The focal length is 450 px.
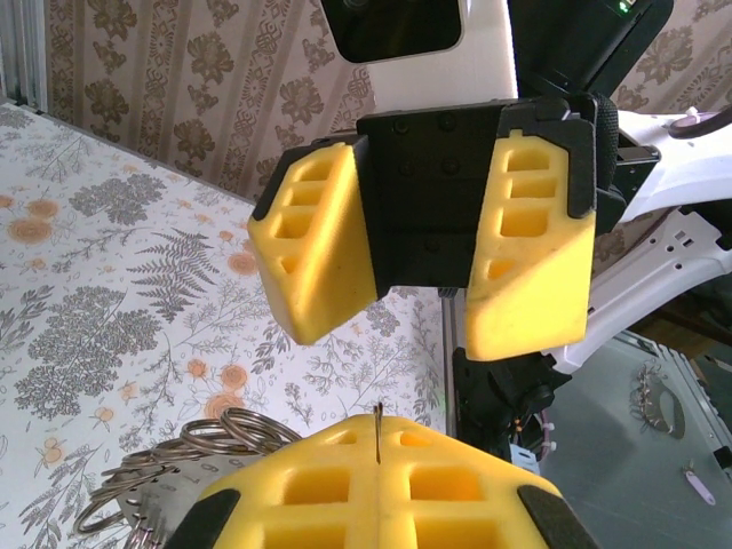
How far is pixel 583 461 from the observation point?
1.979ft

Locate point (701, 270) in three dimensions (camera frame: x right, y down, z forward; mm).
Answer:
(304, -4, 404)

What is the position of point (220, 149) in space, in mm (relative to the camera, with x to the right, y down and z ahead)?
(-246, -207, 729)

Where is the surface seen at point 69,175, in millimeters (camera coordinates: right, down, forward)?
(-397, -132, 582)

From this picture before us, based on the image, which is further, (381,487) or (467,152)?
(467,152)

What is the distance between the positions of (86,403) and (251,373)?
0.155 m

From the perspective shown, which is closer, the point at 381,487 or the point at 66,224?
the point at 381,487

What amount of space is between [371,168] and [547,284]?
85 mm

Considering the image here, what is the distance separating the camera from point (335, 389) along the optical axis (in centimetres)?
52.0

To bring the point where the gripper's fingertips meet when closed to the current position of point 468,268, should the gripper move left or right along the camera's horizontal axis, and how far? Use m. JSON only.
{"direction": "right", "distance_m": 0.036}

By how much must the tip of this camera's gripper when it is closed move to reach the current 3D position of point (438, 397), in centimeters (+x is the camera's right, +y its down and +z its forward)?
(8.7, 12.4, 48.4)

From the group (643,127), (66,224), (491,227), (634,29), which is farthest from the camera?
(66,224)

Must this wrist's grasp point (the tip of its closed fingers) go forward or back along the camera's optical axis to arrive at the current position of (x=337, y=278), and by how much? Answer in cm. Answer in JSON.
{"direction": "forward", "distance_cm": 3.6}

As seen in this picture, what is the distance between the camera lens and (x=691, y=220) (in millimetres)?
409

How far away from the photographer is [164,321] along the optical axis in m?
0.488

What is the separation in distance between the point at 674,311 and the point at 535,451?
2.969 ft

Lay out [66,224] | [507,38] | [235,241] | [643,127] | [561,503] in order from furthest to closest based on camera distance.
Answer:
[235,241], [66,224], [643,127], [507,38], [561,503]

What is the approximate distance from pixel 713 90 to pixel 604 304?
401 mm

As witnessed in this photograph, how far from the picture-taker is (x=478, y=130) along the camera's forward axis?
147 mm

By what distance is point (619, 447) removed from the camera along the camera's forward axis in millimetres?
652

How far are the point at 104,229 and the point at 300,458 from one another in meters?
0.573

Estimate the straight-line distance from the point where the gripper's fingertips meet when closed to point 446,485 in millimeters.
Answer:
24

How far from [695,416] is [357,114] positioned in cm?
79.5

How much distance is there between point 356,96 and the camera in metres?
0.653

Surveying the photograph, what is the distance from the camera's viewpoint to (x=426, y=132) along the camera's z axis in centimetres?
15.2

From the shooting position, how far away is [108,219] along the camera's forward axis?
0.558 meters

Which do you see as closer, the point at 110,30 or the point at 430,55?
the point at 430,55
